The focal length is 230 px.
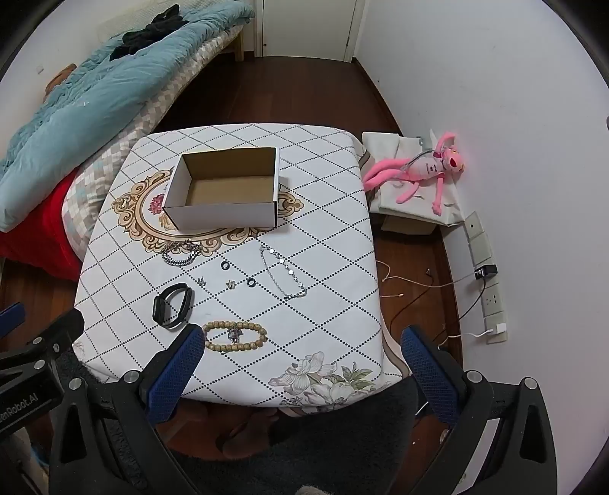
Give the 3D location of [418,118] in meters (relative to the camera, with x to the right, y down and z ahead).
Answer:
(0.552, -0.674, 0.880)

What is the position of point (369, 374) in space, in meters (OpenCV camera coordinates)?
(0.096, 0.167, 0.299)

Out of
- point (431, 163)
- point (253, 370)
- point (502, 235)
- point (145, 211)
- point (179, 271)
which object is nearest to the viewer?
point (253, 370)

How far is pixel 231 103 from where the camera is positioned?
119.1cm

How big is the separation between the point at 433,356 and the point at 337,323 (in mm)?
256

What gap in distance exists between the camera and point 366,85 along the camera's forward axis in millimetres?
1446

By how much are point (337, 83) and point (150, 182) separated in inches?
64.81

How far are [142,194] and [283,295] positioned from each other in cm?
35.3

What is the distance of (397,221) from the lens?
30.25 inches

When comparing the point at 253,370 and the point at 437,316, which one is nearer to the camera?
the point at 253,370

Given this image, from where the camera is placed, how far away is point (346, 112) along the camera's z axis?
1.235 m

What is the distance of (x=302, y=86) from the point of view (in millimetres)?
1336

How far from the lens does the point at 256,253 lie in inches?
14.09

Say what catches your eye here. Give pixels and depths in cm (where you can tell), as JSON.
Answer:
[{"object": "heavy chain bracelet", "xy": [180, 253]}, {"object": "open box", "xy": [224, 190], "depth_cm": 39.5}, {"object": "table", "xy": [323, 328], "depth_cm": 32.3}, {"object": "thin chain", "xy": [283, 274]}, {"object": "black band", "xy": [172, 304]}, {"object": "bead bracelet", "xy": [234, 337]}]

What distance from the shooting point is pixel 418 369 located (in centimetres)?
8.6

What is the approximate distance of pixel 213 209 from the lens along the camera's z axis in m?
0.317

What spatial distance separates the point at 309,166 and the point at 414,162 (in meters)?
0.531
